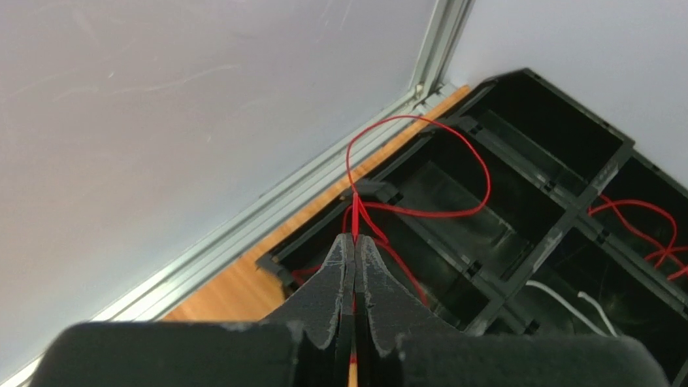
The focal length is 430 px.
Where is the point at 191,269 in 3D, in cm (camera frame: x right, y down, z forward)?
(-15.7, 7.8, 44.0)

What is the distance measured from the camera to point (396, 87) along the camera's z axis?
22.38 inches

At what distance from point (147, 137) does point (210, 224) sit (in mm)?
172

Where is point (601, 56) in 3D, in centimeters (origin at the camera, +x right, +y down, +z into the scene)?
(25.6, -13.6, 41.1)

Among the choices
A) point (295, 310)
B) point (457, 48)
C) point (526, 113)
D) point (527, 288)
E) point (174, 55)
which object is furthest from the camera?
point (457, 48)

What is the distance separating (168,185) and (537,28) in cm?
40.3

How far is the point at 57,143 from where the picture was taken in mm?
261

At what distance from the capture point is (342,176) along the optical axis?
19.91 inches

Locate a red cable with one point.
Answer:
(487, 176)

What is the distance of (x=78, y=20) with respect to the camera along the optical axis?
0.726 ft

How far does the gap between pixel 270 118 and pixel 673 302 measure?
397 mm

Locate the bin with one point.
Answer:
(562, 240)

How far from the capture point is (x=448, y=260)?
0.351m

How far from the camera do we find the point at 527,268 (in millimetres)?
350

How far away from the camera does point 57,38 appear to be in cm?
22.0

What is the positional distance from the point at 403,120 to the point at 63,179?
1.261 ft

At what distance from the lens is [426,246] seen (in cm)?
36.4

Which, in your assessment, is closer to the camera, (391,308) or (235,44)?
(391,308)

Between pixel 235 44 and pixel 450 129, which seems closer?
pixel 235 44
